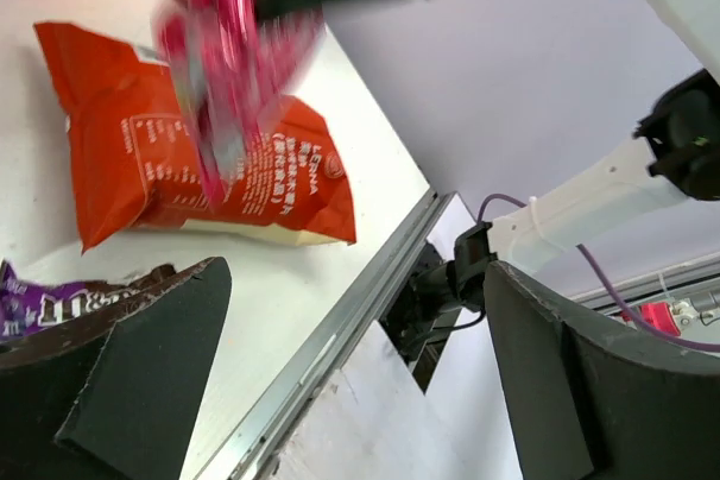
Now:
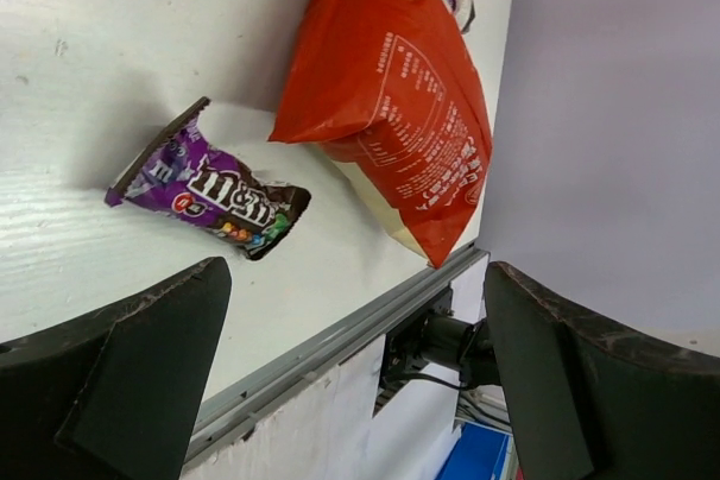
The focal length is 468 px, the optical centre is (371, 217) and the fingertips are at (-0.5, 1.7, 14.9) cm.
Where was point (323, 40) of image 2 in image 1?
[82, 160]
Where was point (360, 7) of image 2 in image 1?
[93, 119]
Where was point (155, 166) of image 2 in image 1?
[5, 328]
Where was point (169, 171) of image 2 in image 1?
[15, 324]
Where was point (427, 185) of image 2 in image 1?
[267, 193]
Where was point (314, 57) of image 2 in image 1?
[81, 176]
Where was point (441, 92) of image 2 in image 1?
[194, 128]
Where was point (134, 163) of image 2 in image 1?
out of view
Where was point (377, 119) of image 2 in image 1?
[149, 183]
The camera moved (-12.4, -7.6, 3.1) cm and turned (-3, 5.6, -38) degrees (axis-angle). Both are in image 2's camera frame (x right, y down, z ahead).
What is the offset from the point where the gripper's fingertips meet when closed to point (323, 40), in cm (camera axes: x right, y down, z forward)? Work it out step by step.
In image 1: (82, 160)
Lens distortion: small
Without the rotation = (82, 160) rotated by (3, -5.6, 38) degrees = (127, -63)
Disparity in x = 127 - 323 = -196 px
Pixels from centre = 127 - 371 = -244 px
Depth = (focal length * move right - pixels from centre * move ahead) / disparity = (468 * (-12.4) - (-244) * 3.1) / (-196) = (-5803.2 - (-756.4)) / (-196) = -5046.8 / (-196) = 25.7 cm
Right of the camera = (x - centre x) * depth / focal length = (323 - 371) * 25.7 / 468 = -2.6 cm
Down from the camera = (y - centre y) * depth / focal length = (40 - 217) * 25.7 / 468 = -9.7 cm
From the fingertips = (right, down, depth) - fingertips = (-2.6, -9.7, 25.7) - (-0.5, 1.7, 14.9) = (-2.1, -11.4, 10.8) cm
Is that point where the fingertips would close? no
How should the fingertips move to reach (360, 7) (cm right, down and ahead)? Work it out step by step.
In image 1: (93, 119)
Lens distortion: small
Without the rotation = (93, 119) rotated by (3, -5.6, 38) degrees = (164, -90)
Disparity in x = 164 - 360 = -196 px
Pixels from centre = 164 - 371 = -207 px
Depth = (focal length * move right - pixels from centre * move ahead) / disparity = (468 * (-12.4) - (-207) * 3.1) / (-196) = (-5803.2 - (-641.7)) / (-196) = -5161.5 / (-196) = 26.3 cm
Right of the camera = (x - centre x) * depth / focal length = (360 - 371) * 26.3 / 468 = -0.6 cm
Down from the camera = (y - centre y) * depth / focal length = (7 - 217) * 26.3 / 468 = -11.8 cm
From the fingertips = (right, down, depth) - fingertips = (-0.6, -11.8, 26.3) - (-0.5, 1.7, 14.9) = (-0.1, -13.5, 11.4) cm
Is that point where the fingertips would close? no
